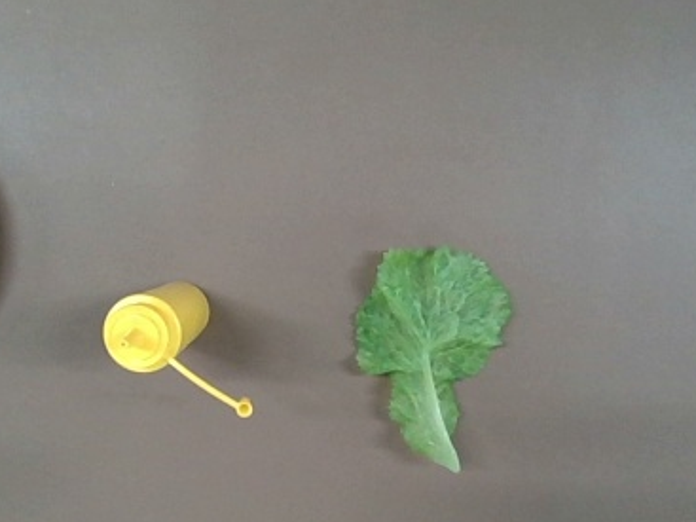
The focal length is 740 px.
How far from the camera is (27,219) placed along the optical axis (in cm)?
56.6

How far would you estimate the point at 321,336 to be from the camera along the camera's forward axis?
0.583 m

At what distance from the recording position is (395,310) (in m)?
0.562

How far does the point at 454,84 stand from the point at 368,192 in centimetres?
10.3

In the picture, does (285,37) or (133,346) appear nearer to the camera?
(133,346)

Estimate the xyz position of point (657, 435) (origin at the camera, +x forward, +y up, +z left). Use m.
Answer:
(0.600, -0.143, -0.251)

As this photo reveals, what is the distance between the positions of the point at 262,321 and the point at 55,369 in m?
0.172

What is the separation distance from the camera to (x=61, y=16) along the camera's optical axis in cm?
56.0

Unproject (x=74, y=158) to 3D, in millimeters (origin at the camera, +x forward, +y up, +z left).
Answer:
(566, 79, 212)

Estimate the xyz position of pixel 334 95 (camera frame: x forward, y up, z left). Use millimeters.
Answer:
(574, 125, 11)

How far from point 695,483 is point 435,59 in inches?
15.78

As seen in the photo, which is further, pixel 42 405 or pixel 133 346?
pixel 42 405

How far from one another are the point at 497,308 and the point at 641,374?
133 mm

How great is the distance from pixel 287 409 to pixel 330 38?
28.9 cm

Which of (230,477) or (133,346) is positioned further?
(230,477)

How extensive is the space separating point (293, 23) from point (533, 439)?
37.7 centimetres

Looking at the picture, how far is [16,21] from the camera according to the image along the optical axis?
55.9 cm

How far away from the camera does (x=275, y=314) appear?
22.84 inches

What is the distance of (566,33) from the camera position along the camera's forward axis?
1.904 ft

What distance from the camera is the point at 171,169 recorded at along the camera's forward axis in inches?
22.44

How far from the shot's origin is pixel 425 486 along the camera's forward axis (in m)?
0.593
